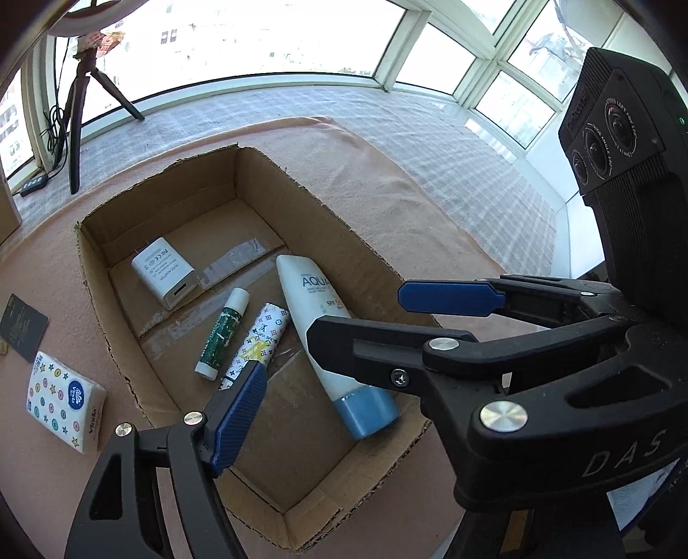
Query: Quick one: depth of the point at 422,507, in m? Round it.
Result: 0.16 m
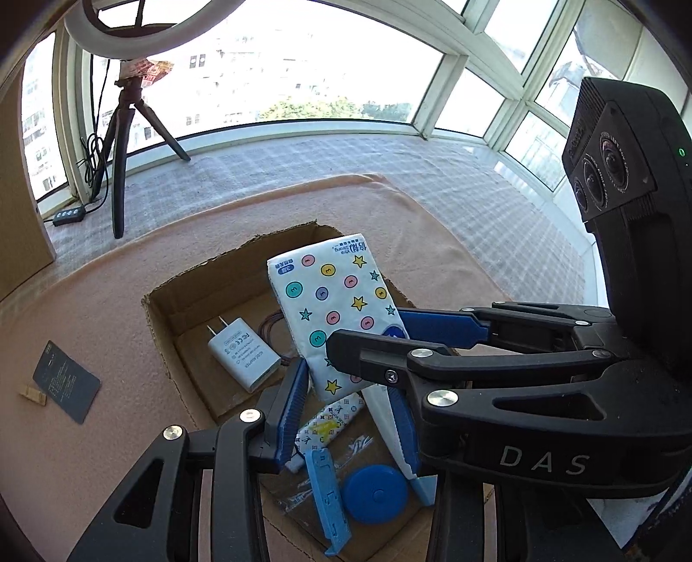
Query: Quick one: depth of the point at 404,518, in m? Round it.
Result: 0.16 m
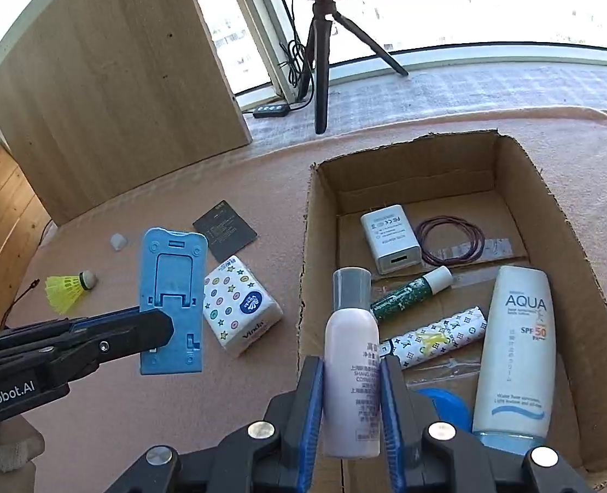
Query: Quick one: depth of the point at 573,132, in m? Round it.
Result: 0.29 m
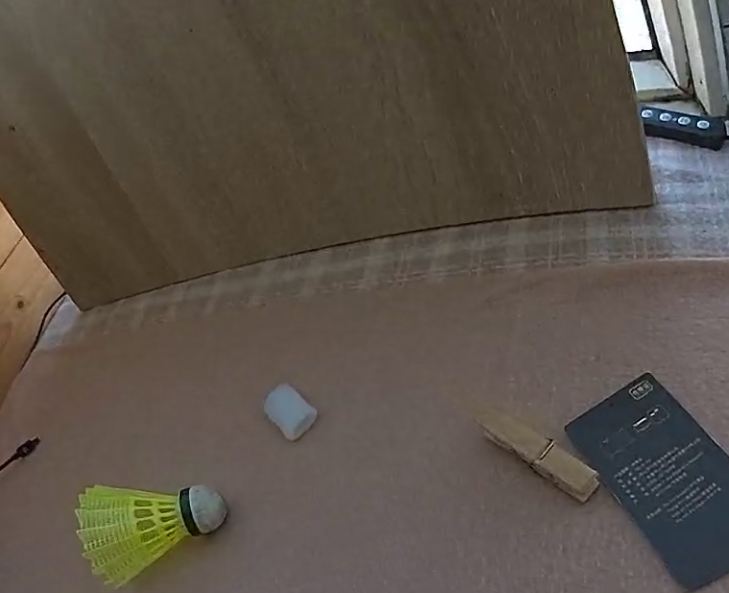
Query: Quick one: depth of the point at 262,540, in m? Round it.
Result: 0.28 m
